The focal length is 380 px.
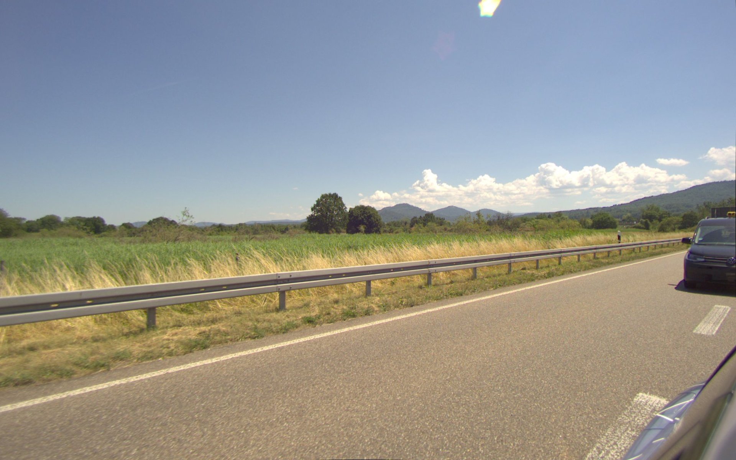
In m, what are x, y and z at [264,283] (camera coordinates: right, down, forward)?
(-1.60, 0.90, 6.19)

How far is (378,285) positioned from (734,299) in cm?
748

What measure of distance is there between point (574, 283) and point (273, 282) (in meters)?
7.93

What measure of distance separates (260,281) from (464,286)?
5108mm

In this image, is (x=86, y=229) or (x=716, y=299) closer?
(x=716, y=299)

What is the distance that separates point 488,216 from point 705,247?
207 ft

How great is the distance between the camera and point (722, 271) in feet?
28.4

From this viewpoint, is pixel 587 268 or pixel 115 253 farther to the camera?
pixel 115 253

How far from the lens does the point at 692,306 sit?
7.04 m

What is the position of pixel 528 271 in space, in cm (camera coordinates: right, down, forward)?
(509, 135, 1171)

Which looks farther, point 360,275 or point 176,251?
point 176,251

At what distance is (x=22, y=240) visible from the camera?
128 feet

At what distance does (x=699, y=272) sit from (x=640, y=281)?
4.32 feet

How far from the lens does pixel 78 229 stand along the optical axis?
3342 cm

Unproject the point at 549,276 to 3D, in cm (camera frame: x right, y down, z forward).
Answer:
(562, 147, 1150)

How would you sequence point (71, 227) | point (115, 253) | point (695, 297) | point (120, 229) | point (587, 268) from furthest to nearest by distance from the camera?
point (120, 229) → point (71, 227) → point (115, 253) → point (587, 268) → point (695, 297)

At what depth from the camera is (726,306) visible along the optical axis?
7114 mm

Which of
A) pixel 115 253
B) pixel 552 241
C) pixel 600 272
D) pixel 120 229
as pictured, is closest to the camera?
pixel 600 272

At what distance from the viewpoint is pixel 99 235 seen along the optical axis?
39.9 metres

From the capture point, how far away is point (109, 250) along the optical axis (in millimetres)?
23310

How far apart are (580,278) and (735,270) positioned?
322cm

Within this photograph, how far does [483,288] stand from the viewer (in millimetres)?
9205

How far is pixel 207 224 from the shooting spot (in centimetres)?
6312
